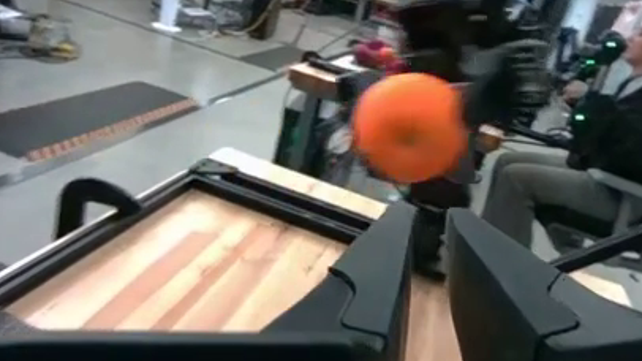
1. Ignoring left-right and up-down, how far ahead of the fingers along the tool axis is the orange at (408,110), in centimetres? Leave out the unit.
25.0
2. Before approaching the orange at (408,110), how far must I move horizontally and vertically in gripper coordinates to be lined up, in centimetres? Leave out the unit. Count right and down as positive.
(0.3, 4.5)
